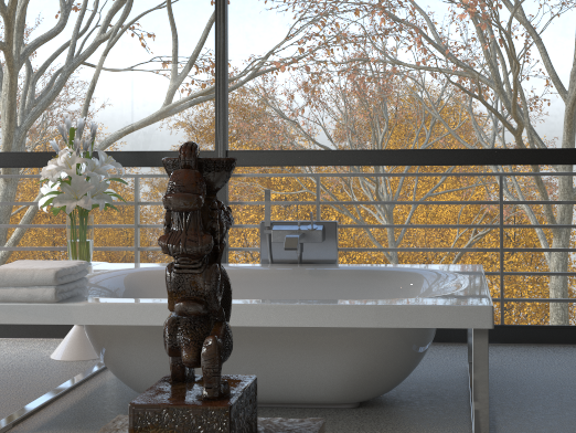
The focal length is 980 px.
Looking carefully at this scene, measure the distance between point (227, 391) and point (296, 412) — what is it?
2.96 m

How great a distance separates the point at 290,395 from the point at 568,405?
3.81 ft

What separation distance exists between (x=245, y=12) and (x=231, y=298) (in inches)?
255

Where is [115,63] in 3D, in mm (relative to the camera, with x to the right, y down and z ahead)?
(-1345, -1197, 7698)

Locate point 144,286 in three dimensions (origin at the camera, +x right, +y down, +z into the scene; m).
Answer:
(-0.69, 0.33, 4.84)

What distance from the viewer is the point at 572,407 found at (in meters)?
4.07

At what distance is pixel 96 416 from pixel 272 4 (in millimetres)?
4186

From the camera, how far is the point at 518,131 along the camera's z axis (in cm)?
1732

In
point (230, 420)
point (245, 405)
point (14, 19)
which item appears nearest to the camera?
point (230, 420)

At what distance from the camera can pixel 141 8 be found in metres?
7.83

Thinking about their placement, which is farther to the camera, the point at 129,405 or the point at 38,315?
the point at 38,315

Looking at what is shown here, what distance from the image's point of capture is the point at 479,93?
16.3 m

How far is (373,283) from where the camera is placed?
4.74 m

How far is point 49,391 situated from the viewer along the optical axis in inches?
180

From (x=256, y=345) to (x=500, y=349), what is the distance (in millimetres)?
1848

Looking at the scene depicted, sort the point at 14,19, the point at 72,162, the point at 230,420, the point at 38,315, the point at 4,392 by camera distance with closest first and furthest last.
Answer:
1. the point at 230,420
2. the point at 38,315
3. the point at 4,392
4. the point at 72,162
5. the point at 14,19

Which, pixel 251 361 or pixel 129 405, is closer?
pixel 129 405

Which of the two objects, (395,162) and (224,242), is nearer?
(224,242)

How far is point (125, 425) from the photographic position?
136 centimetres

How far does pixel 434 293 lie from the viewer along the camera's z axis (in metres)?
4.47

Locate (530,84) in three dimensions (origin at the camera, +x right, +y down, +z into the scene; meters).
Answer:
(1.79, -0.97, 7.09)

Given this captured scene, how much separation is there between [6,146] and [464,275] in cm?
1427

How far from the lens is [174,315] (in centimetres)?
125
